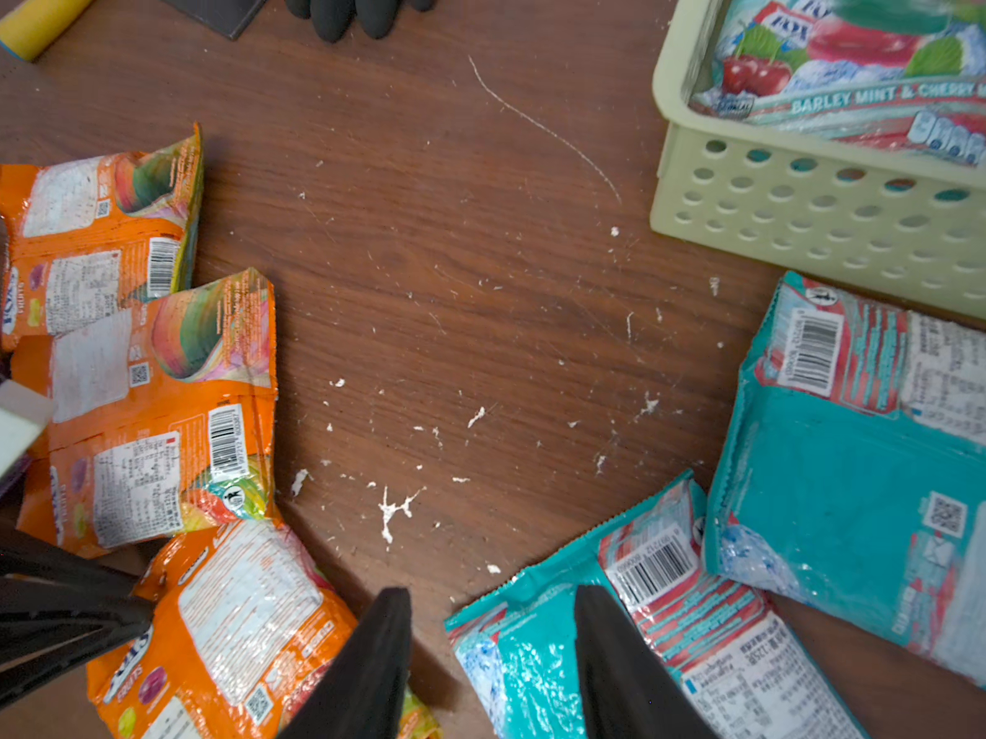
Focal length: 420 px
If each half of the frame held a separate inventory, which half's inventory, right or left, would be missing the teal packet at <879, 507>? left
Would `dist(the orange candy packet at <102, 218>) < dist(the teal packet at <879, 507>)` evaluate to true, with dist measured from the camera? no
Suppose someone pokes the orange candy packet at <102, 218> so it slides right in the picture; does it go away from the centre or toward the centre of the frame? toward the centre
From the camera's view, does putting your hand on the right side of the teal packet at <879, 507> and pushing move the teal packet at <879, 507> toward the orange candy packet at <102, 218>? yes
